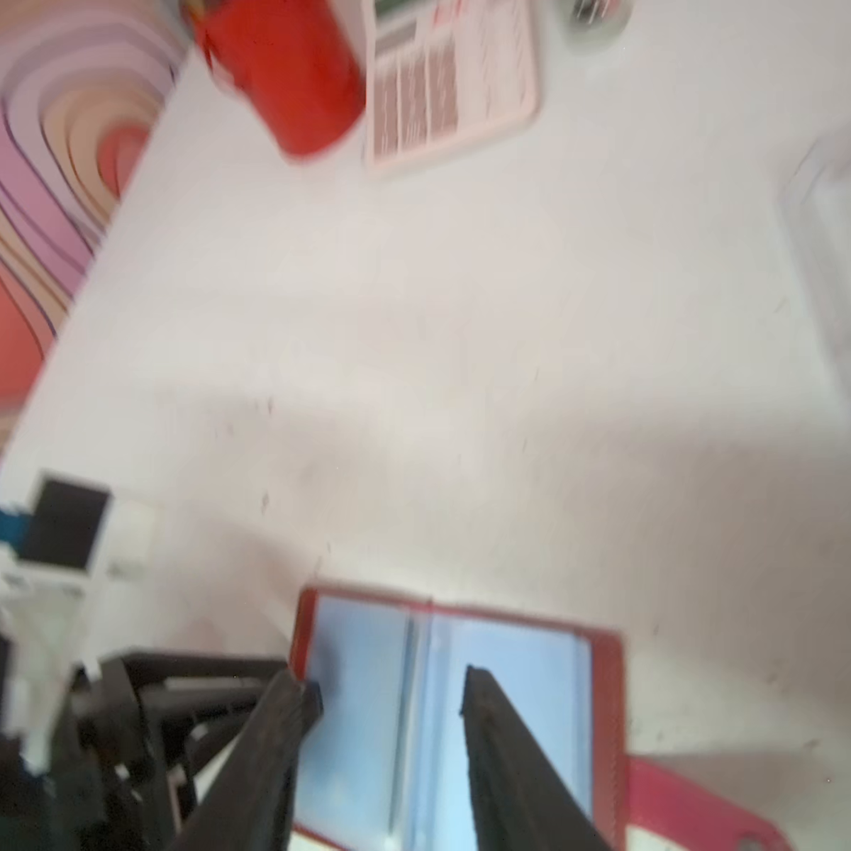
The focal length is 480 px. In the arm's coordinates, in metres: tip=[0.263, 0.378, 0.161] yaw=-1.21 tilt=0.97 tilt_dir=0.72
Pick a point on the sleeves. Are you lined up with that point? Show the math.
Sleeves: at (526, 662)
Where the gripper would land if lowered straight down: (514, 668)
Offset right in the picture ≈ 0.005 m
Offset up in the picture ≈ 0.002 m
Picture right, in the arm's axes = (cos(yaw), sin(yaw)) = (cos(-1.21), sin(-1.21)) = (0.353, -0.936)
Picture up, in the arm's axes = (-sin(yaw), cos(yaw)) = (0.936, 0.353)
Move = offset right × picture right + offset up × picture up = 0.005 × (0.353, -0.936) + 0.002 × (0.936, 0.353) = (0.004, -0.004) m
Goal = tip + move = (0.263, 0.378) + (0.004, -0.004) = (0.267, 0.374) m
Distance to move = √(0.004² + (-0.004)²) = 0.006 m
Lined up (within 0.02 m)? 0.006 < 0.02, so yes
